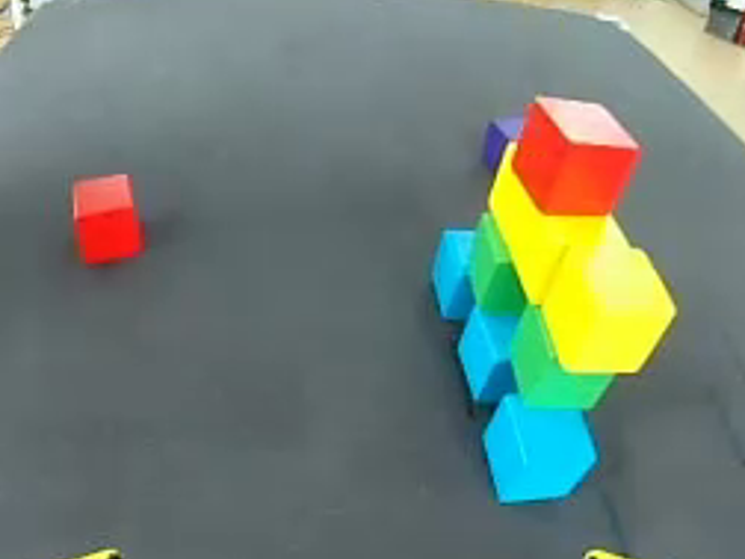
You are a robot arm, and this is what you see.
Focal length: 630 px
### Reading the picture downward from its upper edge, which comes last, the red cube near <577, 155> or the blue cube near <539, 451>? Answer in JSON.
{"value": "the blue cube"}

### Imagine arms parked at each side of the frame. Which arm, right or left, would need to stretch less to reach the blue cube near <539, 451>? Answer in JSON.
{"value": "right"}

